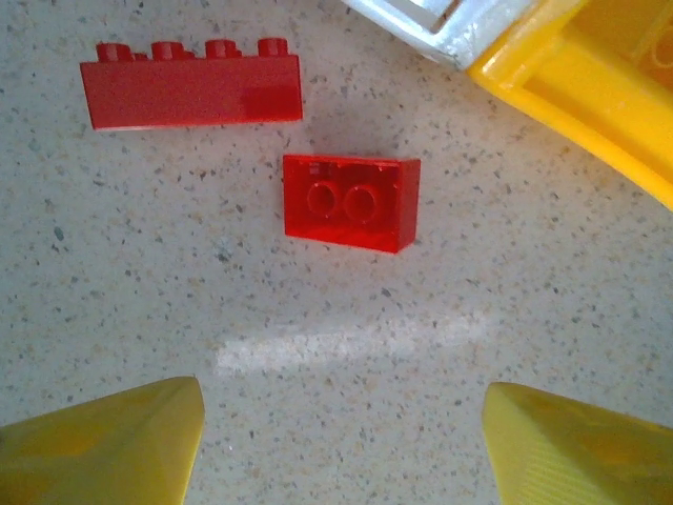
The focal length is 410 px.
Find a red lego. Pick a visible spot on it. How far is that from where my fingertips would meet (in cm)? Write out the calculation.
Where the fingertips would meet: pixel (342, 402), depth ≈ 9.3 cm
Red lego: pixel (176, 88), depth ≈ 12.2 cm
Forward = object depth - fingertip depth = 12.2 - 9.3 = 2.9 cm
Right of the fingertips ≈ -4.9 cm
Down from the fingertips ≈ -8.3 cm
Distance = √(forward² + right² + down²) = √(2.9² + (-4.9)² + (-8.3)²) = 10.1 cm
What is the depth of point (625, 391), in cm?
21.7
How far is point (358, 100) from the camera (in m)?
0.157
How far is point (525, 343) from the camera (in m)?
0.200
